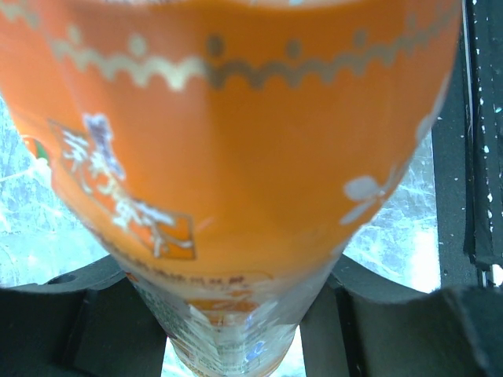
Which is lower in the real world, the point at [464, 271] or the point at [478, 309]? It's the point at [464, 271].
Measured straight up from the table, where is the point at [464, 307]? Its height is 9.8 in.
